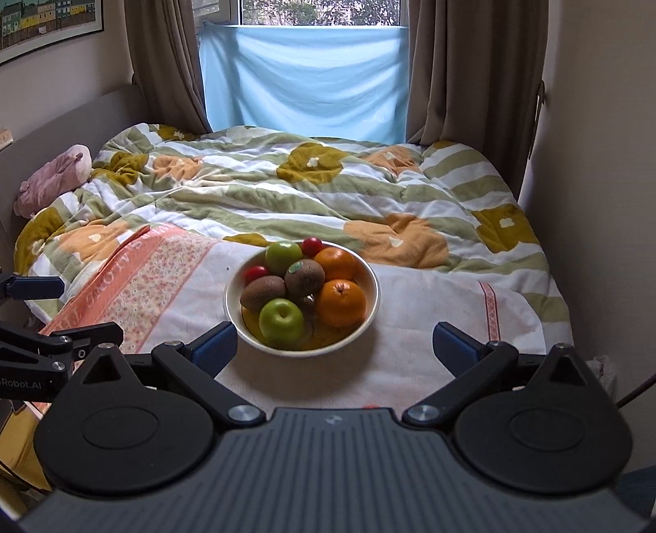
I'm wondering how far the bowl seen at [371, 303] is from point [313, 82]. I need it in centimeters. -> About 141.9 cm
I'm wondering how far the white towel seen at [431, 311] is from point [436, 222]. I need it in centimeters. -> About 48.5 cm
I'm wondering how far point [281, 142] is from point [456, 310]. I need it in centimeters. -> About 105.2 cm
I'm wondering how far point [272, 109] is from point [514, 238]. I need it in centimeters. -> About 137.6 cm
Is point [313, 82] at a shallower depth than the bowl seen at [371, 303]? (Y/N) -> N
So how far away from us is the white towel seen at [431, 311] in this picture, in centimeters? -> About 39.8 cm
